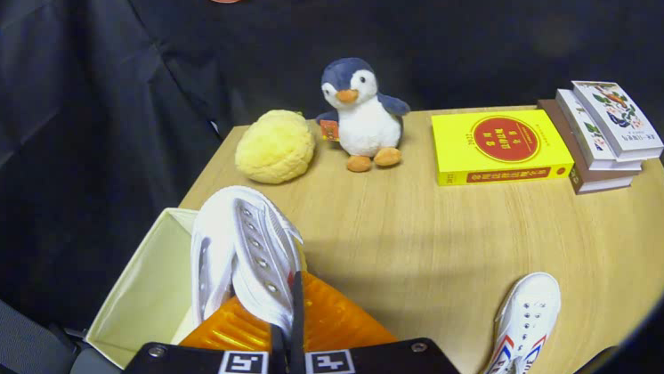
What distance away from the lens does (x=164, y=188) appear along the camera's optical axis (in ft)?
3.09

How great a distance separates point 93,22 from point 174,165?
0.68 m

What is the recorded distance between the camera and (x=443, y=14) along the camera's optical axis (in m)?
0.51

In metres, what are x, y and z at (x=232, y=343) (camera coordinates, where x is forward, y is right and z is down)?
(0.083, -0.031, 0.063)

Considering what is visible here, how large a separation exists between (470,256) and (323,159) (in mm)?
354

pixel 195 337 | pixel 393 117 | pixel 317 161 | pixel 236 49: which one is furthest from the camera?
pixel 236 49

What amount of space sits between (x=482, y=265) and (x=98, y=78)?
3.783 ft

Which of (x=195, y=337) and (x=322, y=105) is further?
(x=322, y=105)

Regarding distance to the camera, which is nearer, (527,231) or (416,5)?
(527,231)

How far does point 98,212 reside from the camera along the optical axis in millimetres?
749

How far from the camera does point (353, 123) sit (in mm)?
507

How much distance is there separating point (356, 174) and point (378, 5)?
1.459 ft

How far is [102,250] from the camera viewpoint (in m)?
0.76

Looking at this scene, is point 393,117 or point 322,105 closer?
point 393,117

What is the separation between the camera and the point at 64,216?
0.62 m

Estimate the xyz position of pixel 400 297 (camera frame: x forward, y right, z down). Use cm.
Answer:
(36.1, 9.5, 17.1)

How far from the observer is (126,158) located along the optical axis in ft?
2.75

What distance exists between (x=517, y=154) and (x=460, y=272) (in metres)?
0.25

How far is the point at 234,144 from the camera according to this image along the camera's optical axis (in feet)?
2.38

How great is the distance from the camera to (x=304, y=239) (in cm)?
46.6

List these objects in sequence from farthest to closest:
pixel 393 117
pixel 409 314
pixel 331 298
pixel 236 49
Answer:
pixel 236 49 > pixel 393 117 > pixel 409 314 > pixel 331 298

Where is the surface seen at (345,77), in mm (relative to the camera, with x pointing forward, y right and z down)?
(450, 27, -203)

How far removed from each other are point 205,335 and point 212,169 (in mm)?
658
